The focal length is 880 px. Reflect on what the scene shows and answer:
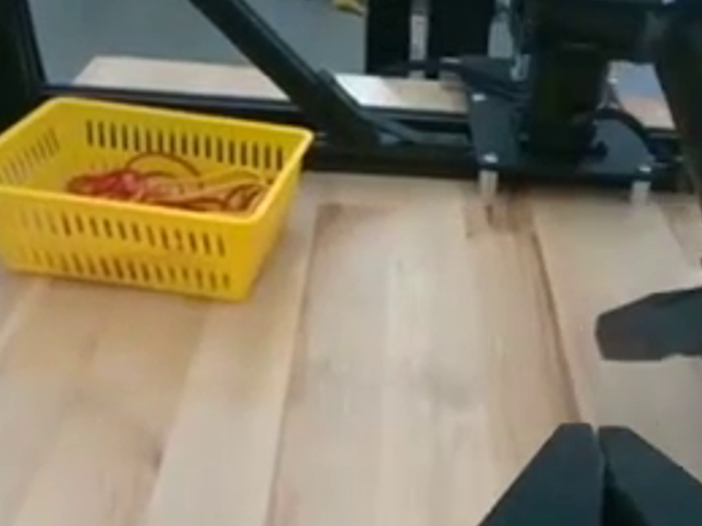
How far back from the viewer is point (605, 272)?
0.51m

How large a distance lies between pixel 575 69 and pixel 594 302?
0.562 ft

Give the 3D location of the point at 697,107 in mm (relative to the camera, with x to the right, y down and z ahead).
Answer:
(142, -65, 346)

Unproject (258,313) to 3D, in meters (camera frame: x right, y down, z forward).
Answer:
(-0.045, 0.026, 0.472)

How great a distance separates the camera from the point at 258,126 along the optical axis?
0.53 metres

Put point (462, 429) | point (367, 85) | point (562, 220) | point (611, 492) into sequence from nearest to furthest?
point (611, 492), point (462, 429), point (562, 220), point (367, 85)

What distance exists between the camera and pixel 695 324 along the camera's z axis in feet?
1.08

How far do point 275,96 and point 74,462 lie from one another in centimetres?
38.3

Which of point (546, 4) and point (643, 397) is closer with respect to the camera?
point (643, 397)

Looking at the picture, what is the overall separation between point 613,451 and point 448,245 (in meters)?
0.45

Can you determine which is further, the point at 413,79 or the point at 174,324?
the point at 413,79

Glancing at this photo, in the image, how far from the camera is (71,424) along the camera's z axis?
0.40 meters

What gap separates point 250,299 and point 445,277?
10.9 cm

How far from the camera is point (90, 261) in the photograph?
481mm

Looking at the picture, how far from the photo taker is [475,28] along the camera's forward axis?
1019mm

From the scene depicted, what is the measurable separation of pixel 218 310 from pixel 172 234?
4.6cm

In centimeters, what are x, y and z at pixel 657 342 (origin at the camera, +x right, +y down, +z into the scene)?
(11.9, 3.1, 32.8)

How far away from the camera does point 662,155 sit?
1.997ft

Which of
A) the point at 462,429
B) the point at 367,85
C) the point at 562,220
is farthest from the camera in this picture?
the point at 367,85

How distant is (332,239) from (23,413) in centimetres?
19.8

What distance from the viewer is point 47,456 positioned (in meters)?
0.39

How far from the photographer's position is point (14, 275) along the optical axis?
500 mm

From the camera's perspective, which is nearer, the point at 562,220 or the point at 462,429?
the point at 462,429
